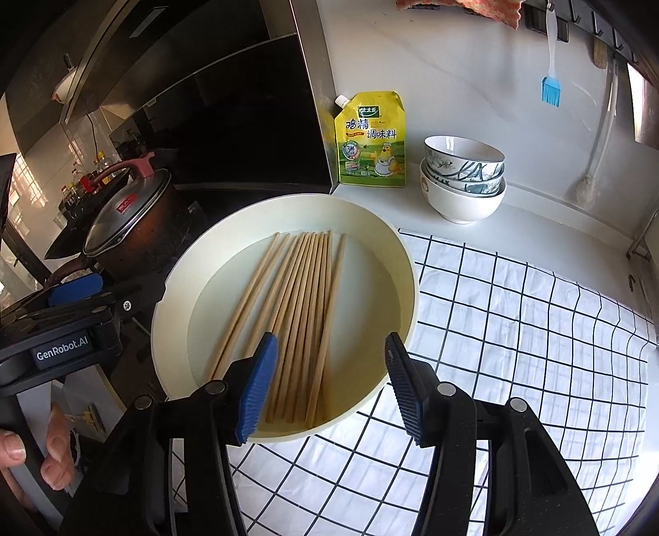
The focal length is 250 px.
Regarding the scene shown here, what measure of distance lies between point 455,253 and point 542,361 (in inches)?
7.16

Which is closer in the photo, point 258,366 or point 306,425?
point 258,366

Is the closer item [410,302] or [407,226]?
[410,302]

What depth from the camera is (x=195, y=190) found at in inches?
22.98

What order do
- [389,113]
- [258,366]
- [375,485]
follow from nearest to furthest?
[258,366] < [375,485] < [389,113]

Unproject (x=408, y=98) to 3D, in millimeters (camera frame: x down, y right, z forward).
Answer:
(-294, 124, 316)

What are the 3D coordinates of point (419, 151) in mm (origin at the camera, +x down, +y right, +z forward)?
(-226, 155, 382)

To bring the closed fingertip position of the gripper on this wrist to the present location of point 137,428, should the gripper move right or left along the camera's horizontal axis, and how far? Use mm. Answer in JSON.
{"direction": "left", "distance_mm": 59}

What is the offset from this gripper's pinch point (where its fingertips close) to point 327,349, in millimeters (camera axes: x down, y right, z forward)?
(31, -5, 118)

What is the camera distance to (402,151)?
382 millimetres

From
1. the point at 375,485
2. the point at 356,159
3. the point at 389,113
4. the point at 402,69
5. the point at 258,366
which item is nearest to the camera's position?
the point at 258,366

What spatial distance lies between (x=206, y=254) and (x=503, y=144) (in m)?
0.488

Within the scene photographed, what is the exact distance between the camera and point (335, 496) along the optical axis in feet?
0.577

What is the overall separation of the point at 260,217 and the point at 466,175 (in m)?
0.277

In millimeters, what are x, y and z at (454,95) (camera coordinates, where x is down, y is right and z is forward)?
(-285, 191, 278)

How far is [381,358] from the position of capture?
23.3 centimetres

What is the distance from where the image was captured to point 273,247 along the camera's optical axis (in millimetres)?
344

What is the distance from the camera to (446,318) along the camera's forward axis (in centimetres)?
26.8

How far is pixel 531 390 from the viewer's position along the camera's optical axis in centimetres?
19.4

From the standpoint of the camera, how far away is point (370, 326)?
0.837 ft

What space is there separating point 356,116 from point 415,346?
1.222 feet

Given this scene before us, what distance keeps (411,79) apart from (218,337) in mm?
461

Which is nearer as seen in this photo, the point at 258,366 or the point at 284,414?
the point at 258,366

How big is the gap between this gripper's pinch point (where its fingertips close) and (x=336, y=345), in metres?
0.123

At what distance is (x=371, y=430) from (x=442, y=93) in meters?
0.460

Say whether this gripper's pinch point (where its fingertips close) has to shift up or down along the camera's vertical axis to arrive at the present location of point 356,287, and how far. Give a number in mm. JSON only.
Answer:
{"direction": "up", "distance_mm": 30}

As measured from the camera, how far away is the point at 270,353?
0.105m
